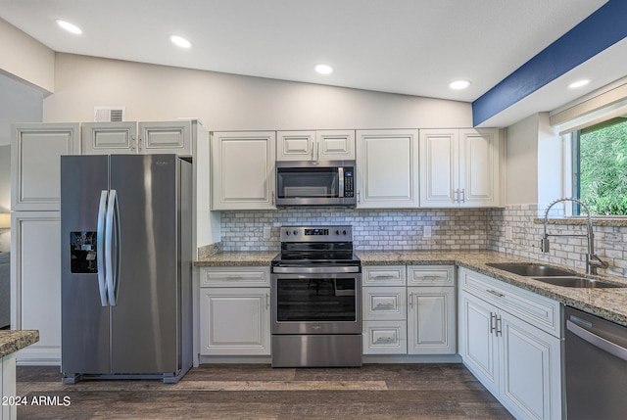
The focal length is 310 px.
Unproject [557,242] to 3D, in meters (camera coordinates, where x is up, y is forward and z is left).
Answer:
(-0.24, 2.28, -1.80)

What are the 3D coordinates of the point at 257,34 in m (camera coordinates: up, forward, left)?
(1.27, 2.24, 0.41)

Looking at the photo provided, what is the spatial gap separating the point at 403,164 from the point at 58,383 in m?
3.41

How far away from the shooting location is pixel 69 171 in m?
2.37

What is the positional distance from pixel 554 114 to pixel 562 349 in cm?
185

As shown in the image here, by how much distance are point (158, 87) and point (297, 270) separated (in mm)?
2229

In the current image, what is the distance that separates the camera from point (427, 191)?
2.95 m

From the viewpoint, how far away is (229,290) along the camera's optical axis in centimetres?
264

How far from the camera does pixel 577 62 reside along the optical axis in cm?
170

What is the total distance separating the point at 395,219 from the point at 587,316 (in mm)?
1946

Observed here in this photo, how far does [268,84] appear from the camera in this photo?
3.02 m

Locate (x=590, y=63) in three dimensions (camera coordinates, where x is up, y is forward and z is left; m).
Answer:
(0.80, 1.67, -1.50)

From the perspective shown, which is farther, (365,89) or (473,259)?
(365,89)

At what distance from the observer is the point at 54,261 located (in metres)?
2.66

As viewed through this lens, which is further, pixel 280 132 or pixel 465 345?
pixel 280 132

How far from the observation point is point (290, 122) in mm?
3010

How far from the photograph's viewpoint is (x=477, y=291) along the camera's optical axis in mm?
2266

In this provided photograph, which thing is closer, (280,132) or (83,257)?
(83,257)

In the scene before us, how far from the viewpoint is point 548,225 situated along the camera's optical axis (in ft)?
7.80

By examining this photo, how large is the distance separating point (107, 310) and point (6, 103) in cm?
284

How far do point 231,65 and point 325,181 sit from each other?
1.36m
